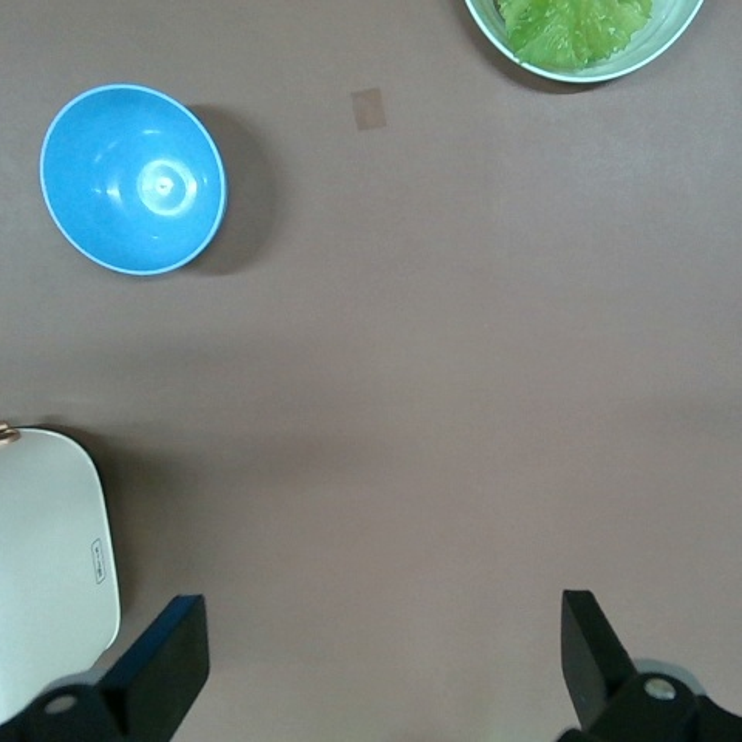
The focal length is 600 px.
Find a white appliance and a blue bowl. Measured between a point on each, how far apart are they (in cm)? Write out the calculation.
White appliance: at (20, 557), depth: about 43.5 cm
Blue bowl: at (130, 163), depth: about 47.6 cm
Offset across the image: about 31.0 cm
Depth offset = 47.6 - 43.5 = 4.1 cm
Distance = sqrt(offset across the image^2 + depth offset^2) = sqrt(31.0^2 + 4.1^2) = 31.3 cm
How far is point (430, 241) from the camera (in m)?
0.506
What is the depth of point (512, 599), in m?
0.588
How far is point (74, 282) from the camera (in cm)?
51.0
